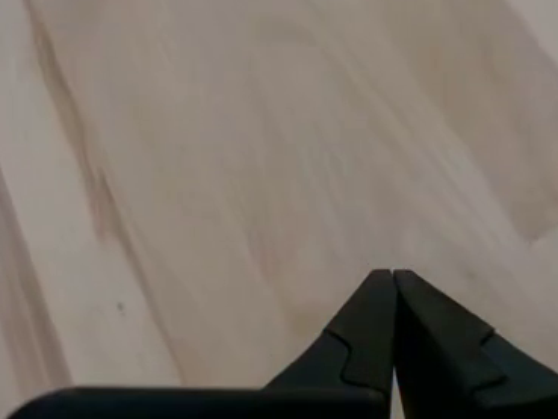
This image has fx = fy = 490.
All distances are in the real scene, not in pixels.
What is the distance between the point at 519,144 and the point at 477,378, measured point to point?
About 14 centimeters apart.
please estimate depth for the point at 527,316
Close to 16 centimeters.
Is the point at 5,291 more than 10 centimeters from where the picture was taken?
Yes.
